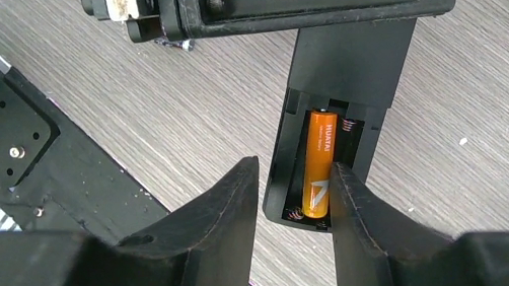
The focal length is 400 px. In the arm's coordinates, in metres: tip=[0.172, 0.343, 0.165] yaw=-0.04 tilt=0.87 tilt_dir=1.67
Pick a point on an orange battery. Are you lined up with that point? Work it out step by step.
Orange battery: at (321, 133)
Spot straight below the gripper: (292, 170)
Gap right in the image: about 0.012 m
Gap up in the image: about 0.014 m
Image right, in the arm's axes = (cos(yaw), sin(yaw)) = (cos(-0.04), sin(-0.04)) = (0.999, -0.040)
Image up, in the arm's axes = (-sin(yaw), cos(yaw)) = (0.040, 0.999)
Move = gap right * image right + gap up * image up = 0.012 * (0.999, -0.040) + 0.014 * (0.040, 0.999) = (0.013, 0.014) m
New position = tip + move = (0.172, 0.343) + (0.013, 0.014) = (0.185, 0.357) m
Length of the move = sqrt(0.013^2 + 0.014^2) = 0.019 m
Lined up (within 0.02 m)? 0.019 < 0.02, so yes
